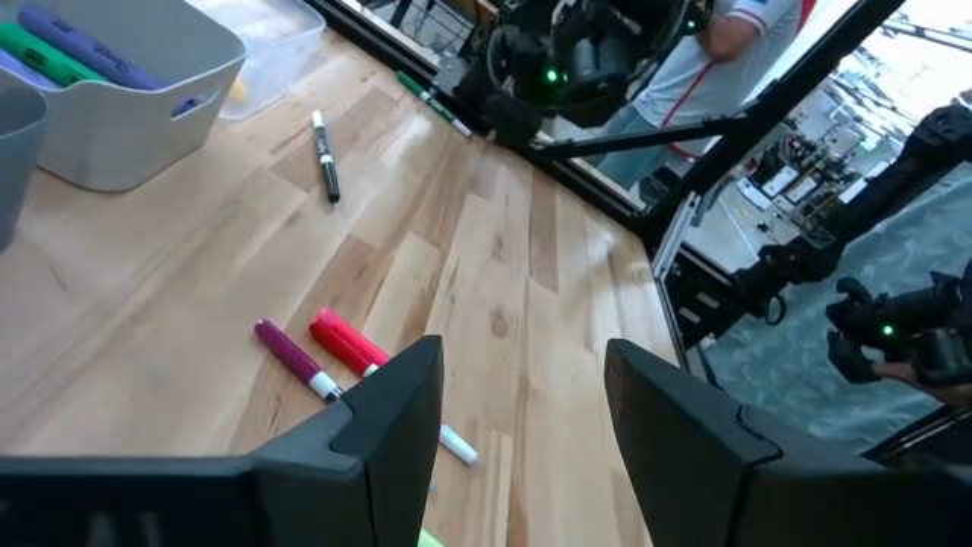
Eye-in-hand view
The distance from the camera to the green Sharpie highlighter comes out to 33.1 cm.
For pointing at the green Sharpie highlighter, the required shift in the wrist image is up.
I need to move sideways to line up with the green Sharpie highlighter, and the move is 32.5 cm to the left.
